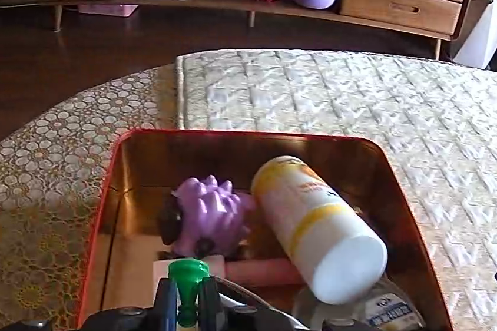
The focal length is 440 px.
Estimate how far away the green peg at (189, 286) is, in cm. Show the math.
Real span: about 2.4 cm
Edges: (189, 258), (189, 327)
Span in pixels = 327 - 258 = 69 px
Depth = focal length * real span / span in pixels = 440 * 2.4 / 69 = 15.3 cm
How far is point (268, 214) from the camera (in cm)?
26.6
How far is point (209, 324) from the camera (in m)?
0.102
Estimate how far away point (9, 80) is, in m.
1.430
